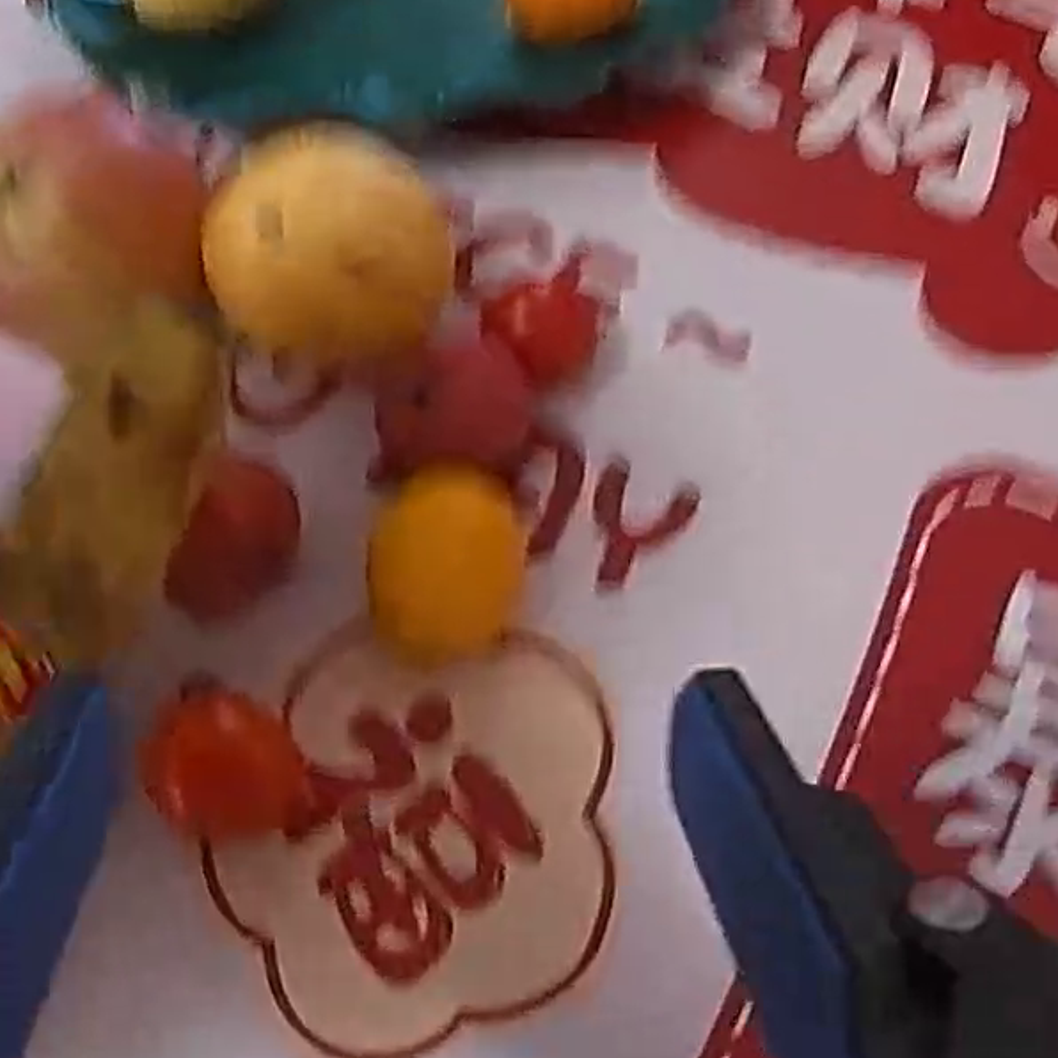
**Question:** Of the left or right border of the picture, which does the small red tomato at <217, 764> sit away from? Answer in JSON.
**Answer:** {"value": "right"}

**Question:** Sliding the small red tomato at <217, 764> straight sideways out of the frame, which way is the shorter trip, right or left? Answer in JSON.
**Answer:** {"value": "left"}

